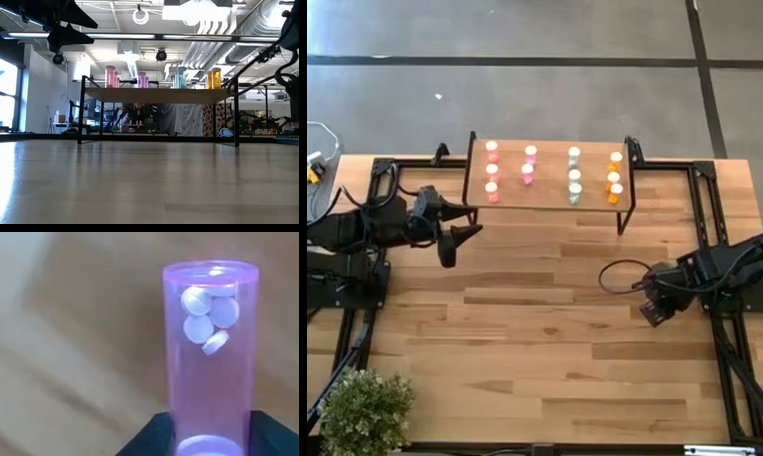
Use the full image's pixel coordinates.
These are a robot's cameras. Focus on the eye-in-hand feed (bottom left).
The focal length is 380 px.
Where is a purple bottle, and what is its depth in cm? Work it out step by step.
Pixel: (212, 374)
Edge pixels: (168, 384), (252, 384)
Apparent size = 252 - 168 = 84 px
Actual size ~ 2.3 cm
Depth = focal length * actual size / apparent size = 380 * 2.3 / 84 = 10.4 cm
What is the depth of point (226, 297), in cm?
9.2
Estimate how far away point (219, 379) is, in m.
0.096
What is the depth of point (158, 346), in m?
0.120
